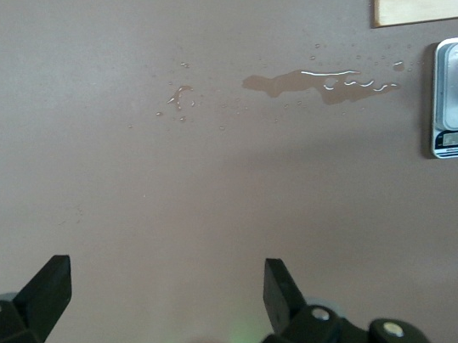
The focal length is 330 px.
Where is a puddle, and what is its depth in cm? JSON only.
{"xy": [334, 87], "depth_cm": 57.6}
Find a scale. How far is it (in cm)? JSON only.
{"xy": [445, 65], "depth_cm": 53.0}
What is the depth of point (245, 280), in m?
0.658
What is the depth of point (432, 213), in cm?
62.4
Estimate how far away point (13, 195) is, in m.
0.624
